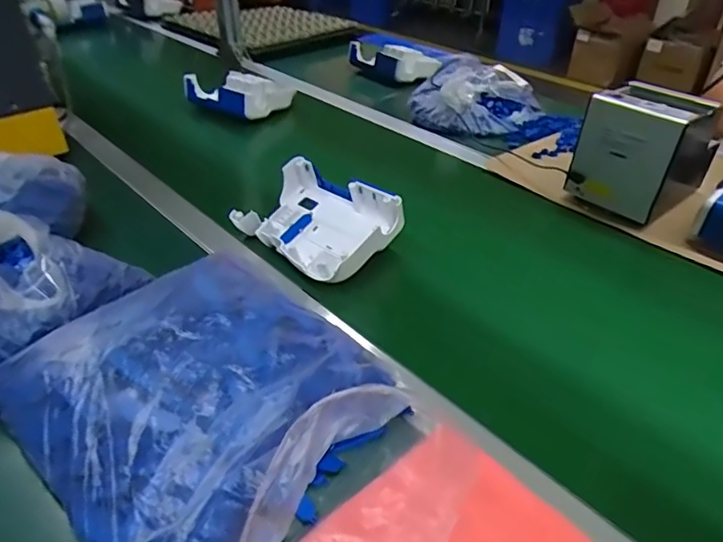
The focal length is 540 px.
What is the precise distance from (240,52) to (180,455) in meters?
1.058

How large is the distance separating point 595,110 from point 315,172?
1.235 ft

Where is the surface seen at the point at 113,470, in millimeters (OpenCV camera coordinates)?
(-172, 138, 376)

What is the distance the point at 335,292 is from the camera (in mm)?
619

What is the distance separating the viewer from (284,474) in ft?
1.202

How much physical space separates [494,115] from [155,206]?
60.3 cm

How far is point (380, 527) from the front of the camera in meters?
0.387

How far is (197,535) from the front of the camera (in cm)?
34.7

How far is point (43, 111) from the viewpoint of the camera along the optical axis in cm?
78.1

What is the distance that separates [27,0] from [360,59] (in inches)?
25.64

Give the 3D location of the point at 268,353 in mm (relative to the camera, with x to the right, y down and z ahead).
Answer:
(-81, 72, 471)

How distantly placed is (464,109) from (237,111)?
40.7cm

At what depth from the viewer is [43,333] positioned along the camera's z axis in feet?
1.562

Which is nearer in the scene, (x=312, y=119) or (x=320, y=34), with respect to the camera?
(x=312, y=119)

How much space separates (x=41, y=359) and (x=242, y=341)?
0.159 meters

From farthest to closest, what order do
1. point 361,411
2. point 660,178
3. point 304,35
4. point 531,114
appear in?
1. point 304,35
2. point 531,114
3. point 660,178
4. point 361,411

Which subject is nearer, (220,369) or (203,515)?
(203,515)

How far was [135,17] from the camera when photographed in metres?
1.560

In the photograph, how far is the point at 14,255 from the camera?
0.534 meters

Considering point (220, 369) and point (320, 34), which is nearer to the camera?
point (220, 369)

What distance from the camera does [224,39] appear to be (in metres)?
1.196

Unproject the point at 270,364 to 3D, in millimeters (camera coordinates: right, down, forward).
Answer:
(-78, 80, 463)

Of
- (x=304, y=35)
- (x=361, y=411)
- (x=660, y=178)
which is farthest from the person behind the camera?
(x=304, y=35)
